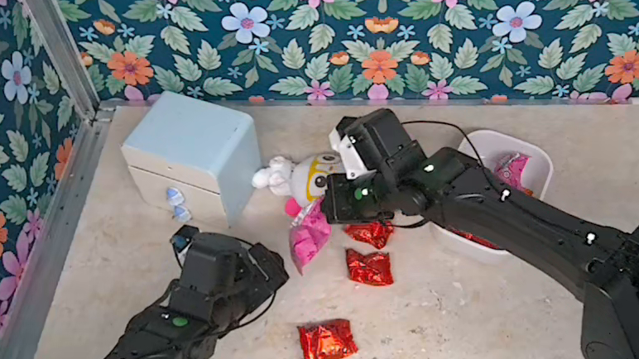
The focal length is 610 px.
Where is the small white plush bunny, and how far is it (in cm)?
(275, 175), 105.7 cm
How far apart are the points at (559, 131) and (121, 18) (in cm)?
85.7
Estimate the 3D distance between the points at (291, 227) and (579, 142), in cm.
62.0
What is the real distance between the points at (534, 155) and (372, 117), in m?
0.457
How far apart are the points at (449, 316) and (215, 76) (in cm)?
65.1
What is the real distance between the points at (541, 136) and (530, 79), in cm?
12.3
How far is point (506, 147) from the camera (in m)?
1.083
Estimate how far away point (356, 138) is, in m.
0.727
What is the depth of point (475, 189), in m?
0.627
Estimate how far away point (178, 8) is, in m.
1.095
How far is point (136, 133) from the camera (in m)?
0.969
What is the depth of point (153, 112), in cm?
100.6
